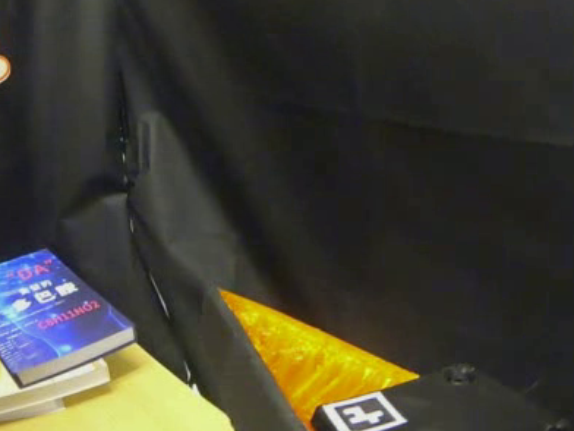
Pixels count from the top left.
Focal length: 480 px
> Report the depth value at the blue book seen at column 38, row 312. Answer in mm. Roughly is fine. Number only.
541
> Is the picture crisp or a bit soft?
It is a bit soft, with fine details looking blurred.
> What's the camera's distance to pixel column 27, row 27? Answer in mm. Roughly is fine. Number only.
707
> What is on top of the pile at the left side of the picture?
A blue book
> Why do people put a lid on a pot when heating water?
A lid keeps the heat in, so the water boils sooner.
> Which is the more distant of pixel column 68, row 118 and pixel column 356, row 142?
pixel column 68, row 118
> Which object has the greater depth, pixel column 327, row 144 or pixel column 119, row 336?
pixel column 327, row 144
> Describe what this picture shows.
A small stack of books sits on a yellowish surface at the left, in front of black sheeting, with a shiny orange-yellow patch and a dark object bearing a black-and-white marker near the bottom.
